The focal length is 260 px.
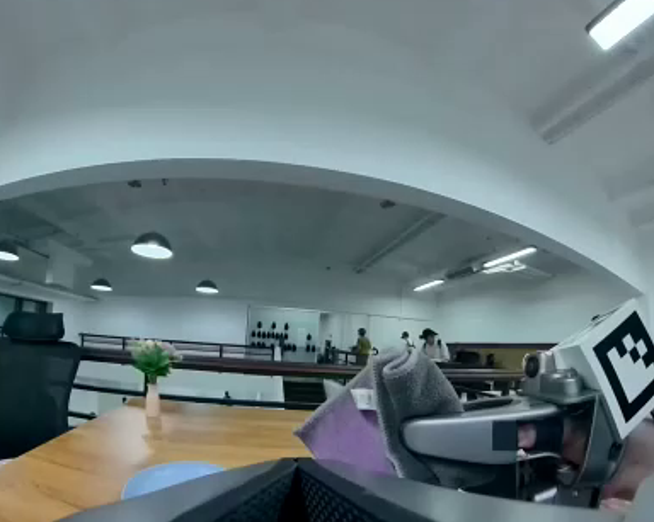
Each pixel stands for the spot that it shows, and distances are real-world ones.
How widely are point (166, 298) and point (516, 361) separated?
7.366m

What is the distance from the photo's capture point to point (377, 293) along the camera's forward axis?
568.1 cm

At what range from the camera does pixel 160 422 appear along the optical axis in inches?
26.88

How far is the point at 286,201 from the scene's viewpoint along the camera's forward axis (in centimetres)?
385.6

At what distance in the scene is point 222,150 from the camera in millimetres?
1489

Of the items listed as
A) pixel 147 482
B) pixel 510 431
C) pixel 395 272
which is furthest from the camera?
pixel 395 272

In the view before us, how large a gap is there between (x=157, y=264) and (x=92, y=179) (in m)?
3.932

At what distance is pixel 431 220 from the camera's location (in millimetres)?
4117

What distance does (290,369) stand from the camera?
1.246 metres

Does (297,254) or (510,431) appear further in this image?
(297,254)

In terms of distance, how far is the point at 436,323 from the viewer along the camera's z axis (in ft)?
19.030

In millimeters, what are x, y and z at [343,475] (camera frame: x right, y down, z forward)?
(9, 79, 75)

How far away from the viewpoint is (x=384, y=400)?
0.539ft

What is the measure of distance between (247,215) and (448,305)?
4.760 meters

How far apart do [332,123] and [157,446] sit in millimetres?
1963

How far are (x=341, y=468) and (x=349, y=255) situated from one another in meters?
5.335

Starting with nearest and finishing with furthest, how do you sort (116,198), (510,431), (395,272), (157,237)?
1. (510,431)
2. (157,237)
3. (116,198)
4. (395,272)

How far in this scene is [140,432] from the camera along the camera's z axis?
561mm

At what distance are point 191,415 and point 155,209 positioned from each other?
12.876 ft

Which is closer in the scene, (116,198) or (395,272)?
(116,198)

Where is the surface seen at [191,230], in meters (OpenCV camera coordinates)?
(-2.393, -0.643, 4.326)

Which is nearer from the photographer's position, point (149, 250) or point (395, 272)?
point (149, 250)

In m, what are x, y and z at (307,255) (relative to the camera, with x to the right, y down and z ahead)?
(-0.391, -0.110, 5.261)
